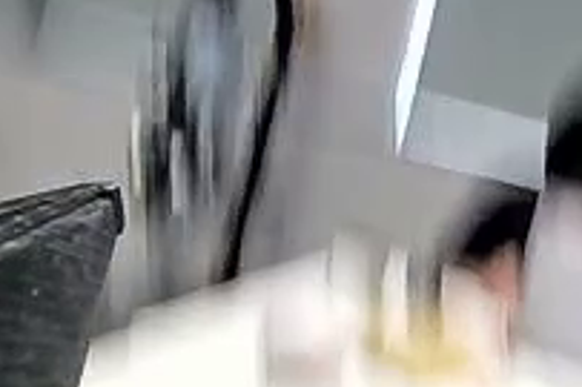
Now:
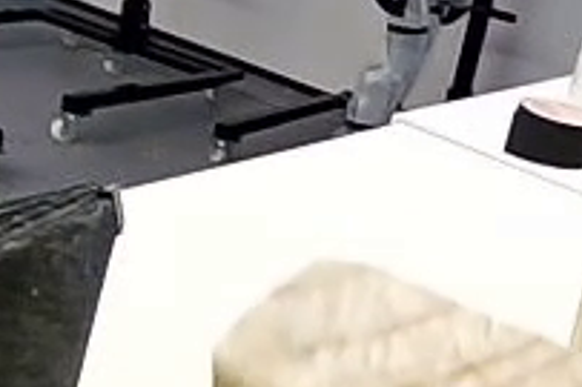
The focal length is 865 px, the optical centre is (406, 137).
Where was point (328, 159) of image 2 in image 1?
out of view
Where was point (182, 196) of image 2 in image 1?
out of view
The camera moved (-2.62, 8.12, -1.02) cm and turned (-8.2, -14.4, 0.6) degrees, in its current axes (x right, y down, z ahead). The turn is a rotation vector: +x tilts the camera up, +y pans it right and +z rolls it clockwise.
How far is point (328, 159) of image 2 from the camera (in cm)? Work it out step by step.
Same point in image 1: out of view, so can't triangulate
Estimated depth ≈ 74.8 cm
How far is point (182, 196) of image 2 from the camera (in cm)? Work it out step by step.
Same point in image 1: out of view, so can't triangulate
Estimated depth ≈ 60.8 cm
